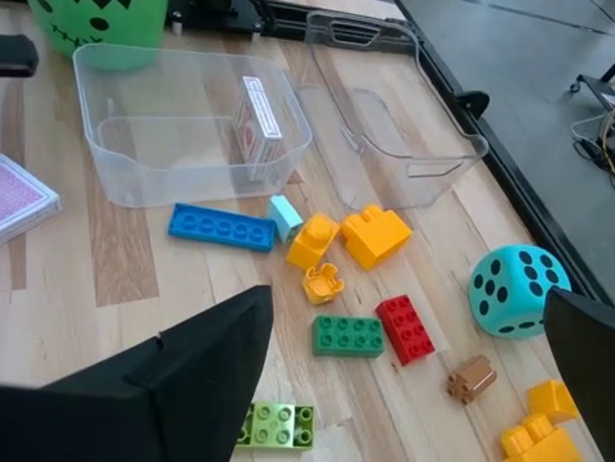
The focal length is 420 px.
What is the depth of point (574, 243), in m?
2.334
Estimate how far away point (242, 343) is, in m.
0.087
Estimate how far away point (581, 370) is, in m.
0.091
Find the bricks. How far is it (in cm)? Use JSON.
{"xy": [397, 329], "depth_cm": 41.1}
